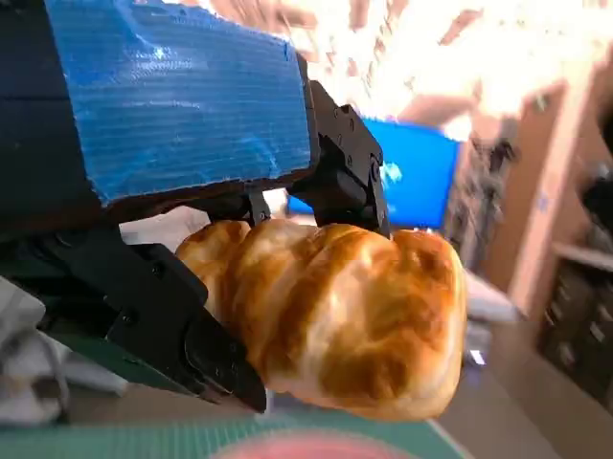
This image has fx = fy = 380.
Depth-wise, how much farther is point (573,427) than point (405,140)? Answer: Approx. 0.40 m
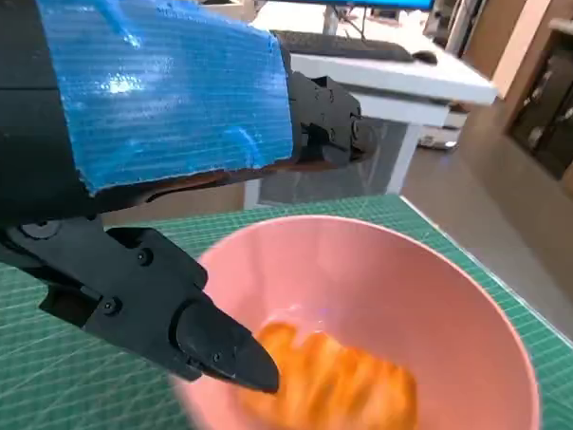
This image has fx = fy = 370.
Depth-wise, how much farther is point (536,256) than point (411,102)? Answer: Approx. 0.67 m
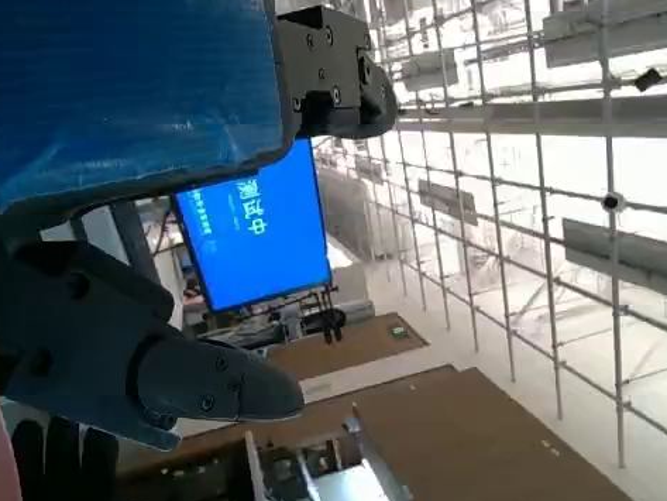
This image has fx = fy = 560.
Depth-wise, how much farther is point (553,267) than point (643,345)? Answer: Approx. 0.56 m
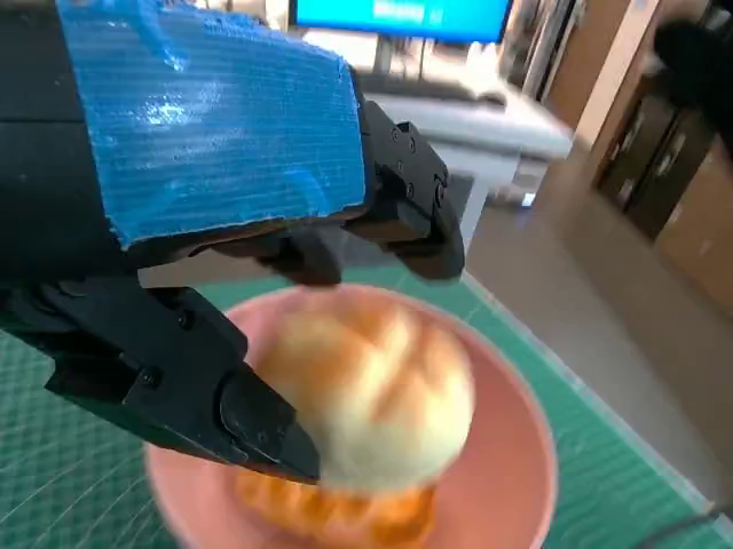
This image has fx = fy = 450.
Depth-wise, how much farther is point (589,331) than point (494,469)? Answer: Approx. 1.47 m
